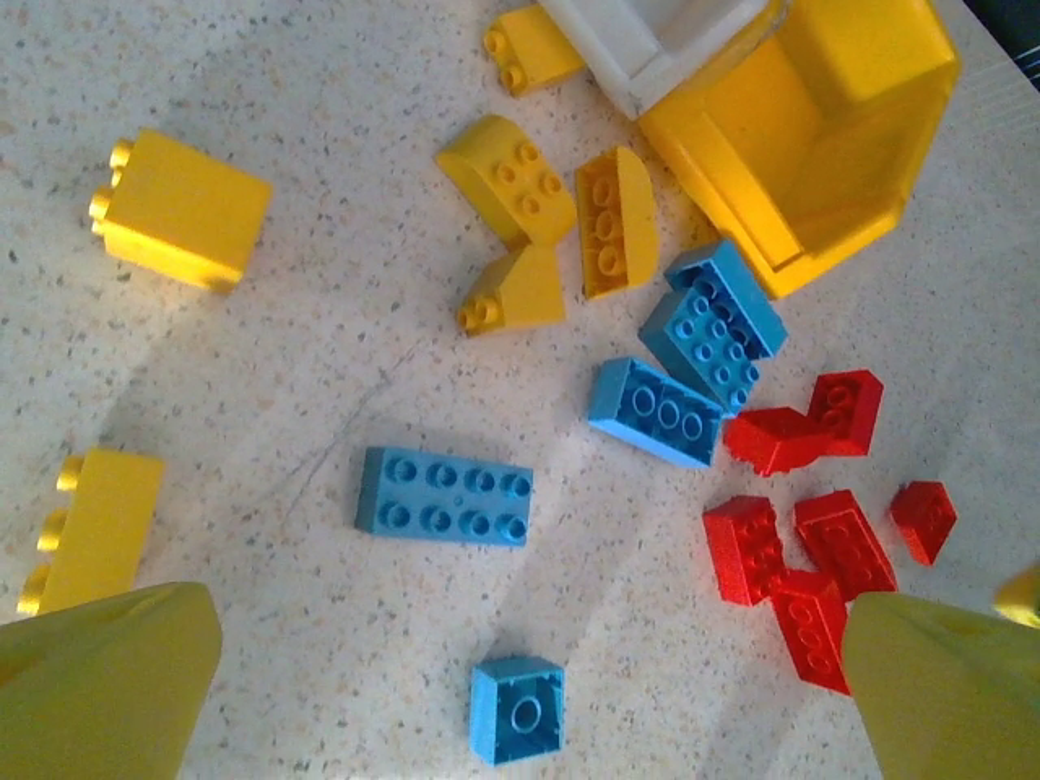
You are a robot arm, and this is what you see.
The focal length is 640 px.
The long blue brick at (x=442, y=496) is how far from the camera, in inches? 9.2 in.
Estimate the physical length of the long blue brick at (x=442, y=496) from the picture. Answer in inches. 2.6 in.
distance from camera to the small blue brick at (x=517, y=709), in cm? 24.1 cm.
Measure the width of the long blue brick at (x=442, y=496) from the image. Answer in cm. 3.1 cm.
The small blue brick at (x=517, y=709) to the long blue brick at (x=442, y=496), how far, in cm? 8.8 cm.
